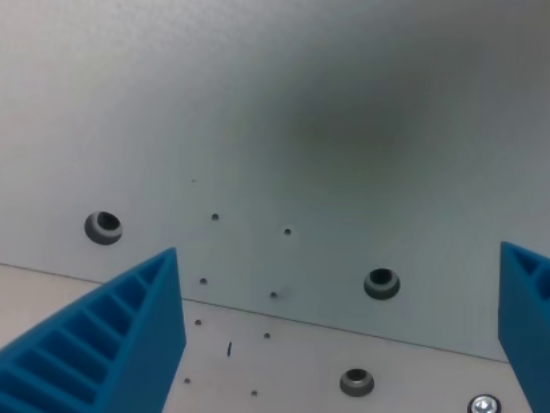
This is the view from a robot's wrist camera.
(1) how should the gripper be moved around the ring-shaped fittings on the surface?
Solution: keep the fingertips a little above the surface so they don't catch on the raised rings.
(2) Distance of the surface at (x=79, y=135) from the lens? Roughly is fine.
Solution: I'd estimate 39 cm.
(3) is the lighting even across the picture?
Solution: no, there's a soft dark shadow in the upper part
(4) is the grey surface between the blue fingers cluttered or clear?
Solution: it's clear, with just some holes and small ring-shaped fittings in it.
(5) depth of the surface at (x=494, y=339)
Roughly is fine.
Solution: About 41 cm from the camera.
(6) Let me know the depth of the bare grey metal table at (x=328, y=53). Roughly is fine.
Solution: Close to 36 cm.
